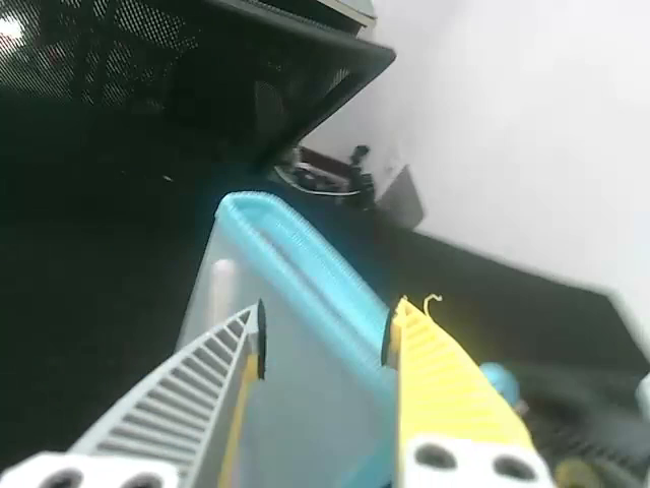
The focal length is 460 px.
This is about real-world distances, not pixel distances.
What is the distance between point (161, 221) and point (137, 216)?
24 millimetres

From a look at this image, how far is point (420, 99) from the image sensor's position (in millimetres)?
1405

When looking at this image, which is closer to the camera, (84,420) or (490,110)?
(84,420)

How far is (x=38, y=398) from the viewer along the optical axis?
1.035 feet

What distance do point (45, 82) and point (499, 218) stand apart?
3.027 ft

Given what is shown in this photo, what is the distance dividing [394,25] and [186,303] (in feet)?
4.58

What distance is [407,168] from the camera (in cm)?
142.5

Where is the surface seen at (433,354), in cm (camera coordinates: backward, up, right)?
(-11.2, -2.8, 2.9)

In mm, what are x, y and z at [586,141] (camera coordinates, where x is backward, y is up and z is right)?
(-901, 187, 529)

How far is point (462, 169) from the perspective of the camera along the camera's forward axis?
3.984 ft

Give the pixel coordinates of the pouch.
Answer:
(275, 229)

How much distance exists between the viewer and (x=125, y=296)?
399mm

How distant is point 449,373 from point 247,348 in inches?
2.01

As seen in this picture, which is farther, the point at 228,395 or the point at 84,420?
the point at 84,420

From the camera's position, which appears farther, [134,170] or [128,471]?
[134,170]

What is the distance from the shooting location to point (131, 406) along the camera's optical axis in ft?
0.29

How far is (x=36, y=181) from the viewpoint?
17.77 inches

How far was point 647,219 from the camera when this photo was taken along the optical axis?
0.77 meters
